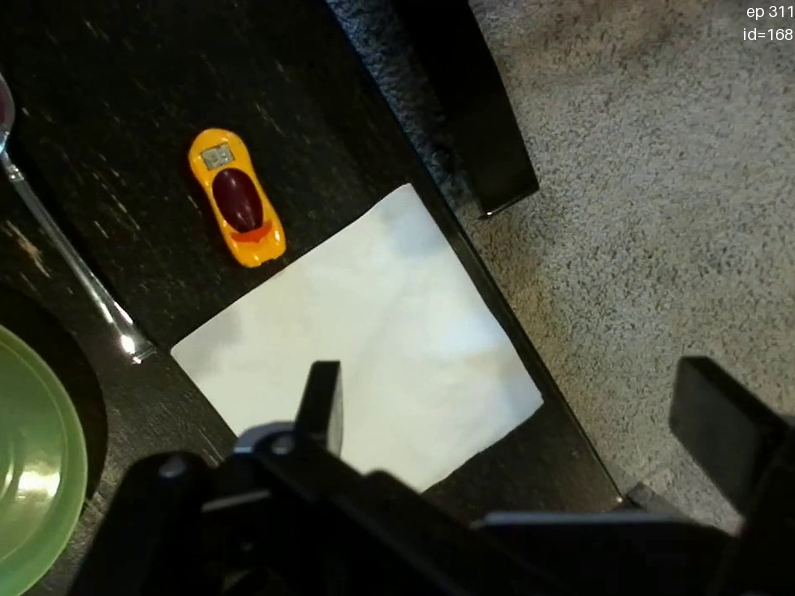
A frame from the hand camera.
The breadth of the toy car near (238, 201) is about 0.027 meters.
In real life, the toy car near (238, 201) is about 0.074 meters long.
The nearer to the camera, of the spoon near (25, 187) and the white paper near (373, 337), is the spoon.
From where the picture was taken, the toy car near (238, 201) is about 0.318 meters away.
